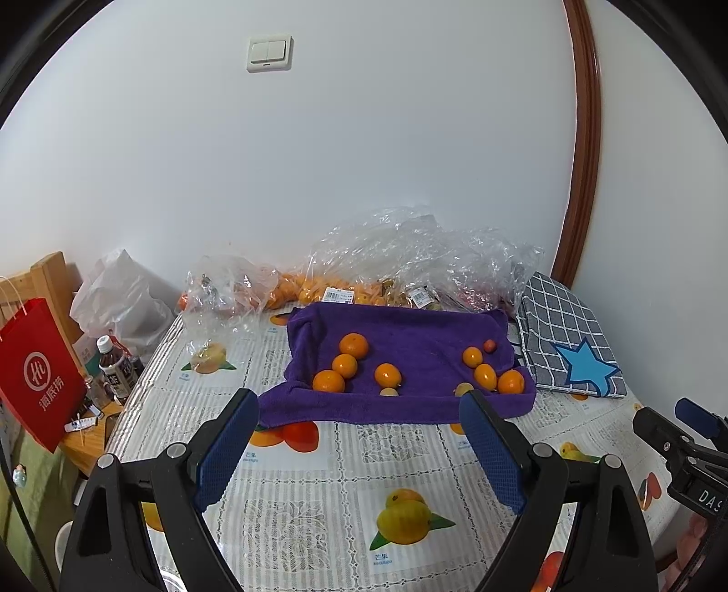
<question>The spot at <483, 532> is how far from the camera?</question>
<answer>About 19.5 centimeters</answer>
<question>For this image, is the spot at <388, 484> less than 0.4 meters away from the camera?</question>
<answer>Yes</answer>
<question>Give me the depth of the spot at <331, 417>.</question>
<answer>About 31.7 centimeters</answer>
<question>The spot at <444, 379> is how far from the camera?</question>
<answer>About 38.6 centimeters</answer>
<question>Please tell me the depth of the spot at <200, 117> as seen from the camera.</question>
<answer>About 40.6 centimeters</answer>
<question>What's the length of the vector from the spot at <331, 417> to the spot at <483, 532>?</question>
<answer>About 22.0 centimeters</answer>
